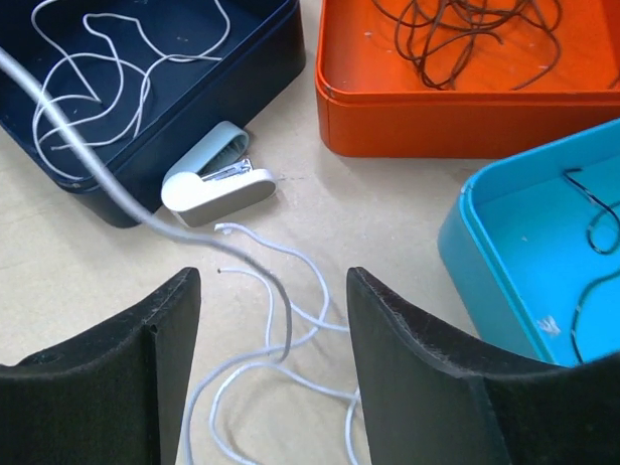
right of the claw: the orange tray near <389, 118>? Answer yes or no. Yes
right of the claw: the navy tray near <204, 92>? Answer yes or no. No
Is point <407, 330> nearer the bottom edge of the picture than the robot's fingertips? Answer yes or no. Yes.
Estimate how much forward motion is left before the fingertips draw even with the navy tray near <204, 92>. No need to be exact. 13 cm forward.
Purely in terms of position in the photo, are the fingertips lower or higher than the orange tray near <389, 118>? In the photo, the fingertips appear lower than the orange tray near <389, 118>.
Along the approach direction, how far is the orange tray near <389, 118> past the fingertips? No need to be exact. The orange tray near <389, 118>: 11 cm.
